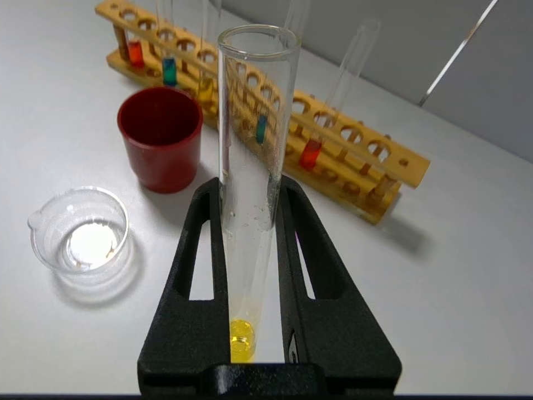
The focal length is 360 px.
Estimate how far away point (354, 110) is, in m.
0.493
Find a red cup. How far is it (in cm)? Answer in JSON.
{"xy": [159, 118], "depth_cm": 39.1}
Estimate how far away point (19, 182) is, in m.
0.402
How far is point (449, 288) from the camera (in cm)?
37.0
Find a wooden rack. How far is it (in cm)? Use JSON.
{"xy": [368, 188], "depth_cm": 40.9}
